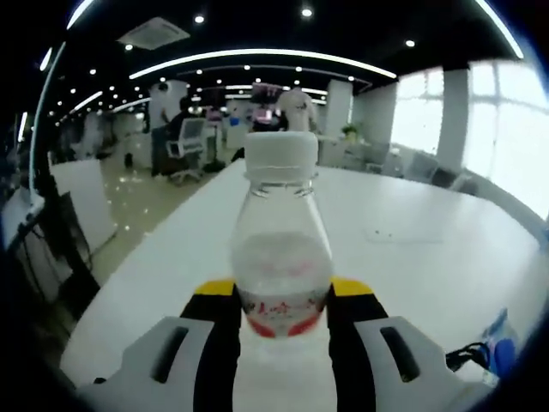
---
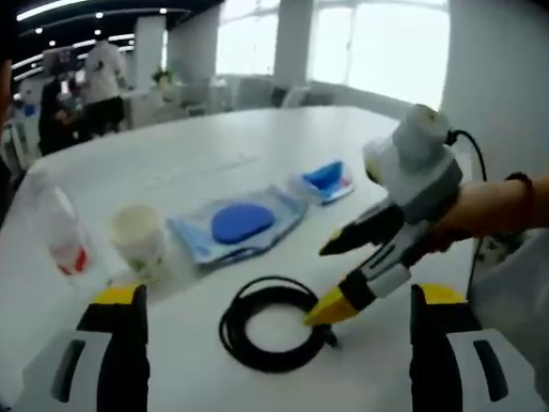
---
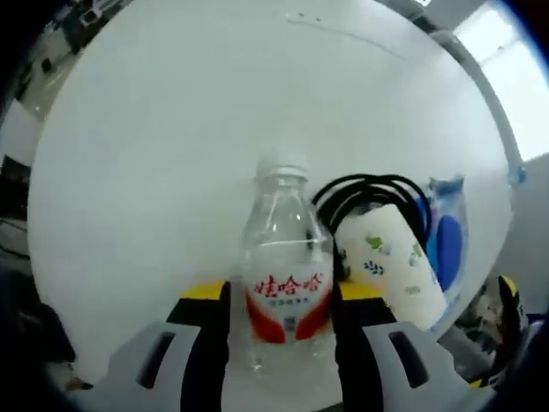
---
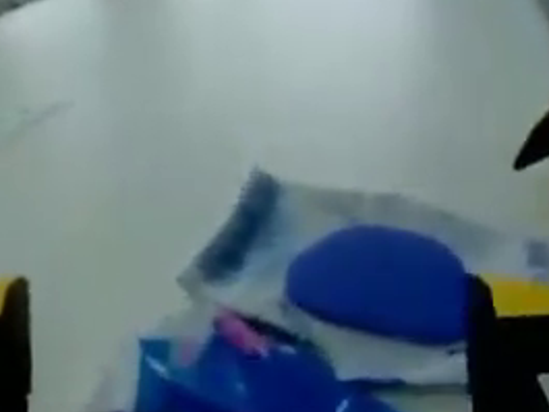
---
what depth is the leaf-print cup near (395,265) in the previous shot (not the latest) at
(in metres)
approx. 0.08 m
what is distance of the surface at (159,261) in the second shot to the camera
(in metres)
approx. 0.24 m
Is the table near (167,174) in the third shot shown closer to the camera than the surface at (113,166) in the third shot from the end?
yes
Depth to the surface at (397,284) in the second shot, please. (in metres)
approx. 0.14 m
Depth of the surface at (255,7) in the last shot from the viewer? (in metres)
approx. 0.71 m
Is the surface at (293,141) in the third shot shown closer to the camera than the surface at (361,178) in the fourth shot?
yes
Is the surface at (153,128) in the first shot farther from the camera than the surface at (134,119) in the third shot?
yes
